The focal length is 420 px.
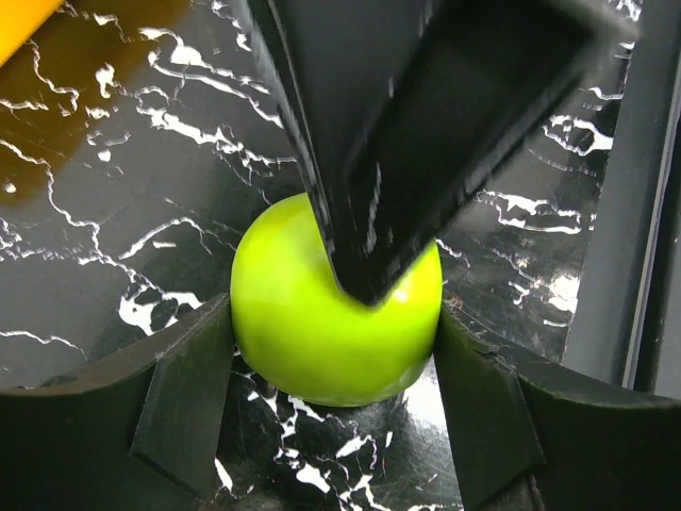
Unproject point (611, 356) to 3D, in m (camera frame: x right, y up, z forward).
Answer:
(0.129, -0.046, 0.197)

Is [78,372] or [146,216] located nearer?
[78,372]

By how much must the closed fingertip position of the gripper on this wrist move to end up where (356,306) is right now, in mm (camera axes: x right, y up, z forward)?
(6, 6, -29)

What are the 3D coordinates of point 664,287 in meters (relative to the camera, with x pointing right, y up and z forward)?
(0.164, -0.014, 0.208)

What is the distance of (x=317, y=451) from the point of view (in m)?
0.18

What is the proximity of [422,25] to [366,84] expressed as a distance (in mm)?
15

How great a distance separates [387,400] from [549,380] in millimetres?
109

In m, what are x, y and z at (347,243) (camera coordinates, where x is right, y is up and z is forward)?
(0.001, 0.004, 0.098)

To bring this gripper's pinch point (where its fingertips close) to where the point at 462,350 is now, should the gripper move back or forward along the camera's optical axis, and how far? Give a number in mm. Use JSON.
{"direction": "back", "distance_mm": 34}

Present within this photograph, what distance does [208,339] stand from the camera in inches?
4.65

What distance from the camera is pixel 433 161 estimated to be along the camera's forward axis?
0.255ft

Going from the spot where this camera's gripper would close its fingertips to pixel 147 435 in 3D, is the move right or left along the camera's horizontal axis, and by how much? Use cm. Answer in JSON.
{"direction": "left", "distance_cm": 3.7}

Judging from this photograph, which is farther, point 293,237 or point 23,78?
point 23,78

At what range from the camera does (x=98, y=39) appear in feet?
0.83

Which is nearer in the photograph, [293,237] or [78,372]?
[78,372]

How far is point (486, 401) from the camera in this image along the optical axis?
0.10m

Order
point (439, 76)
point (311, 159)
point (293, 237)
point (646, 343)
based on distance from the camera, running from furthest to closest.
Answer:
point (646, 343), point (293, 237), point (311, 159), point (439, 76)

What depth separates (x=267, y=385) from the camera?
0.606ft

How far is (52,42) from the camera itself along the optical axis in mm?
250

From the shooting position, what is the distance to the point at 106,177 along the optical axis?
219 mm

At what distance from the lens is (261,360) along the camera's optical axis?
13.2 centimetres

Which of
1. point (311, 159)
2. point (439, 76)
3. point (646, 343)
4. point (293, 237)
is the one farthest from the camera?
point (646, 343)

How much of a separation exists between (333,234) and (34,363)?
0.555ft

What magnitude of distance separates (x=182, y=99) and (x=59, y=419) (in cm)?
22.2

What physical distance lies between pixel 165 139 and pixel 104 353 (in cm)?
11.7

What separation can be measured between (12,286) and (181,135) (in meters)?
0.11

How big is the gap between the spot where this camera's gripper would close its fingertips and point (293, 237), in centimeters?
3.6
